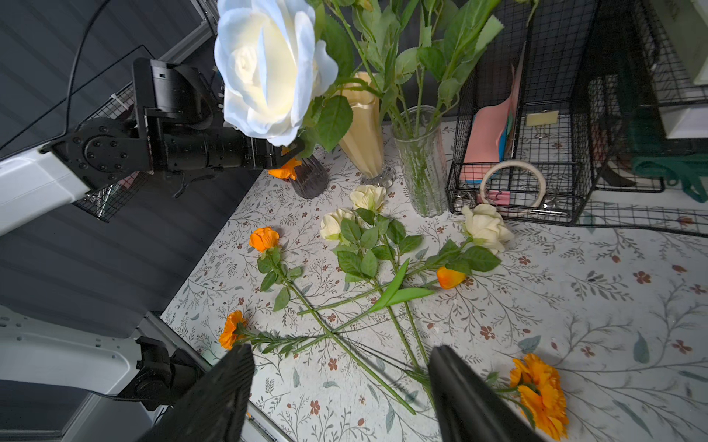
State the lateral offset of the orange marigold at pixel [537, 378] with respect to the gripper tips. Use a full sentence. Laterally, the orange marigold at pixel [537, 378] lies away from the gripper tips by 23.1 centimeters to the right.
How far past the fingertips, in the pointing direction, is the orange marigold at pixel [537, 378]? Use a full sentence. The along-axis distance from the fingertips to the orange marigold at pixel [537, 378] works out to 12.4 centimeters.
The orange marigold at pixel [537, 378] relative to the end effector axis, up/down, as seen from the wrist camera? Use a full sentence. The up/down move of the end effector in its own frame that lines it up with the orange marigold at pixel [537, 378] is 20.7 centimeters down.
